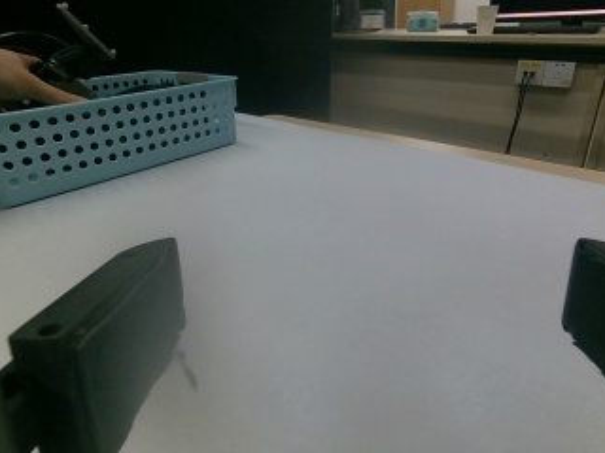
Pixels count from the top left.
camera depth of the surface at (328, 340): 0.219 m.
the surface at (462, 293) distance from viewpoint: 0.242 m.
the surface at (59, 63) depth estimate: 0.459 m.
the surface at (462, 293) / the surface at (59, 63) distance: 0.469 m.
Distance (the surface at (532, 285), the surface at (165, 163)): 0.412 m.
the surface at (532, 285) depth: 0.242 m.
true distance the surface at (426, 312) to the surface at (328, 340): 0.060 m.
